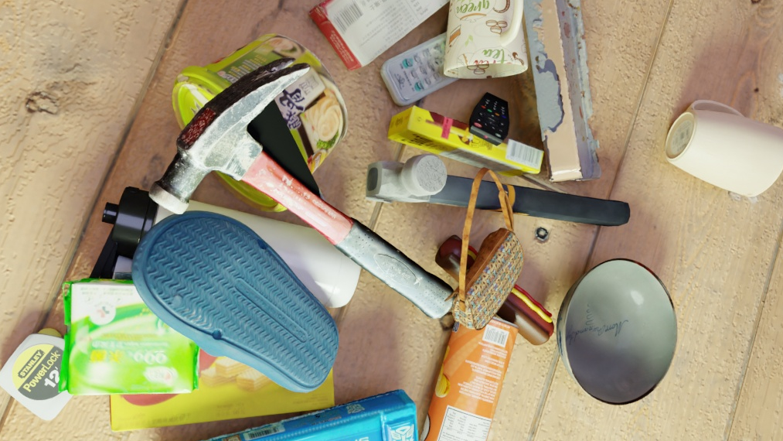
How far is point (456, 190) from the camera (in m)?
0.690
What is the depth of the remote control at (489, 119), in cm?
71.0
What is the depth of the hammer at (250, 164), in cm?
59.3
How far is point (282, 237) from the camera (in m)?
0.611
